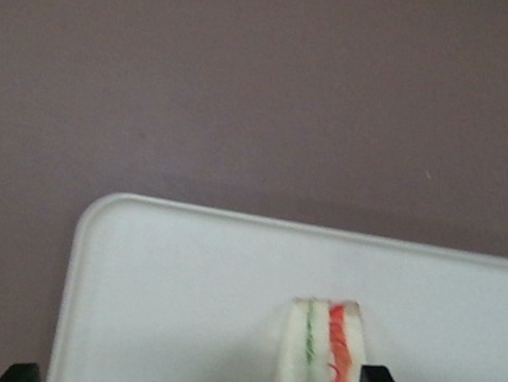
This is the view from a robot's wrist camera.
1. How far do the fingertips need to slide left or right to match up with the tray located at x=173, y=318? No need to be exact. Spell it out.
thirty-seven millimetres to the left
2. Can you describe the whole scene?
A white tray with rounded corners and a raised rim lies on a plain brownish-grey surface, running off the bottom and right of the view. Near the bottom edge, something that looks like a sandwich with white, green and red layers sits on the tray, partly cut off. Dark tips, probably the gripper's fingers, poke in at the bottom, one in the left corner and one just right of the sandwich.
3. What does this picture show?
It shows a toy-like sandwich with white, green and red layers on a white tray, which sits on a plain brownish surface.
